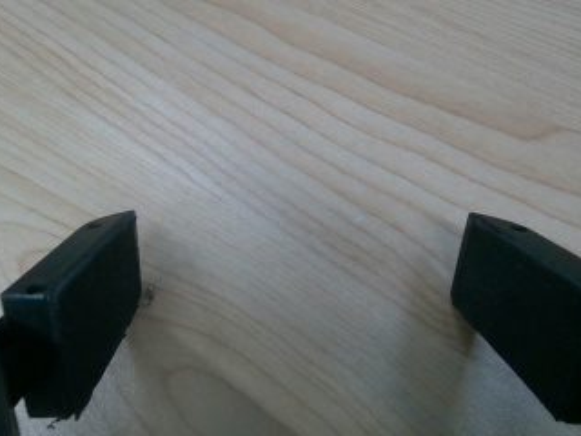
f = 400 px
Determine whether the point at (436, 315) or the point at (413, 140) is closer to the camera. point at (436, 315)
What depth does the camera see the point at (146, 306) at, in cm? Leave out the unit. 9.8
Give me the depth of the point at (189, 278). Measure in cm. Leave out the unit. 10.2
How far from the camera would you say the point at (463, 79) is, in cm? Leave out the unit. 14.2
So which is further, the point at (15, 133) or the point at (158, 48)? point at (158, 48)
